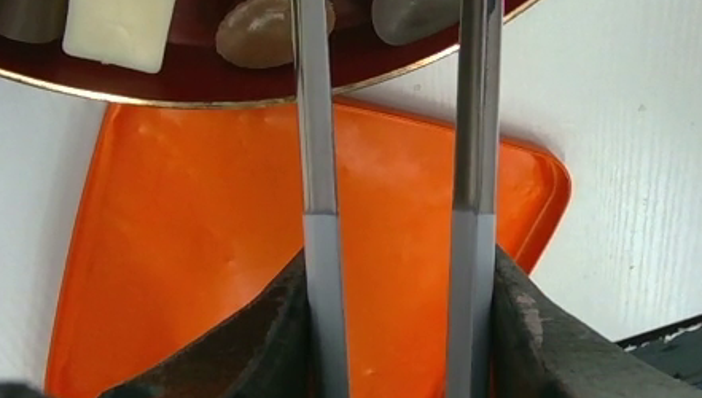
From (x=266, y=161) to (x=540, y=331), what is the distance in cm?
17.4

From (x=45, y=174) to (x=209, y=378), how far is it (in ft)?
0.616

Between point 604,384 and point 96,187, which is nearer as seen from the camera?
point 604,384

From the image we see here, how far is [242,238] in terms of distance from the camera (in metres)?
0.272

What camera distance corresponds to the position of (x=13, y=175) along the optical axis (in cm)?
24.2

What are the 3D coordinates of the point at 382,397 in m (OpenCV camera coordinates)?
(0.017, 0.098, 0.348)

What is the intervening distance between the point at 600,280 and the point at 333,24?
0.208 metres

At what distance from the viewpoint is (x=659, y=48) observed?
26.6cm

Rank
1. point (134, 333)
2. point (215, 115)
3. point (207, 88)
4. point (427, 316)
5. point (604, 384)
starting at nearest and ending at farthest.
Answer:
point (604, 384) < point (207, 88) < point (215, 115) < point (134, 333) < point (427, 316)

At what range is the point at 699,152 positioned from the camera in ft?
0.998

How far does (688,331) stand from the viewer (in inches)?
15.12

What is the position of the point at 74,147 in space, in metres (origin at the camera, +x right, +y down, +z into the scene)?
(-0.093, -0.018, 0.241)

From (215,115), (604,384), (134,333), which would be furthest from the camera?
(134,333)

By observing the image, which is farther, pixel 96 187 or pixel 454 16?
pixel 96 187

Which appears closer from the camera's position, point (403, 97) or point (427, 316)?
point (403, 97)

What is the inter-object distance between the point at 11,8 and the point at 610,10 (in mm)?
200

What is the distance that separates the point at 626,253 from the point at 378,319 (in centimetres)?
12.9

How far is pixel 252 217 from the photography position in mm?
268

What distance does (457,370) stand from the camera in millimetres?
109

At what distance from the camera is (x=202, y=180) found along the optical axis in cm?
25.4

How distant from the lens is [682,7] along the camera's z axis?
0.843 feet

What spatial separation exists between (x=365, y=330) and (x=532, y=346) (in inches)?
9.13

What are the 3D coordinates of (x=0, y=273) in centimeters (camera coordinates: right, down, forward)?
(-12.7, 2.7, 26.4)
